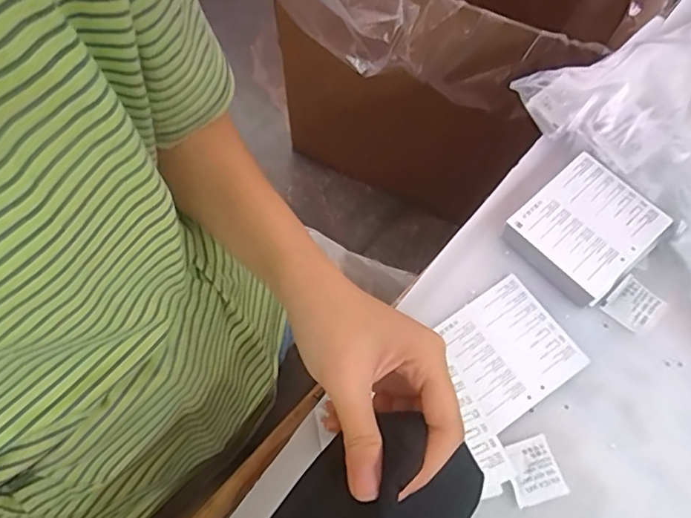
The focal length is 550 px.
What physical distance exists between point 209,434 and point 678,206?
0.409 m

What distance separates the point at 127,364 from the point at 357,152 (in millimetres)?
1248

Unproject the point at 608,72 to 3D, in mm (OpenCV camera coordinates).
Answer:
(222, -158, 475)

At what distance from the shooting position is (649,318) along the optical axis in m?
0.453

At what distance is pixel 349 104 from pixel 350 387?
4.165 ft

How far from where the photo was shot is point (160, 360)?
34.6cm

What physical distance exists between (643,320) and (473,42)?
0.554m

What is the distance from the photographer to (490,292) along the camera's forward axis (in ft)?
1.501

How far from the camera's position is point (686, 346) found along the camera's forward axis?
1.462 ft

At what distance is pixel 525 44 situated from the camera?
80.3cm

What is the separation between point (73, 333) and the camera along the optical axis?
0.939 ft

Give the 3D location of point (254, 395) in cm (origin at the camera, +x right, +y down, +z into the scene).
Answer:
(-7.7, 11.5, 45.7)

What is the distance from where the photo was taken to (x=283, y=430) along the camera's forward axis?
0.413 m

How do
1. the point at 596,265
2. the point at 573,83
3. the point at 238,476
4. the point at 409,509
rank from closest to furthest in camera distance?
the point at 409,509
the point at 238,476
the point at 596,265
the point at 573,83

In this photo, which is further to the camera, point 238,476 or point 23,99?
point 238,476

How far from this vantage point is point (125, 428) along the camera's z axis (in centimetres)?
34.6

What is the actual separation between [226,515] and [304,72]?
1.263m

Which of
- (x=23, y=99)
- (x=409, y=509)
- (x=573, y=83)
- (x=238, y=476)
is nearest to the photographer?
(x=23, y=99)

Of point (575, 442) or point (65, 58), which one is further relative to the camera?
point (575, 442)

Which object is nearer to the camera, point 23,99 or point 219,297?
point 23,99

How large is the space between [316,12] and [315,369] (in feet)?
2.246

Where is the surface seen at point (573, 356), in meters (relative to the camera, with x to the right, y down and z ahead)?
(0.178, 0.076, 0.437)

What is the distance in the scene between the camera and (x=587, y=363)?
436 millimetres
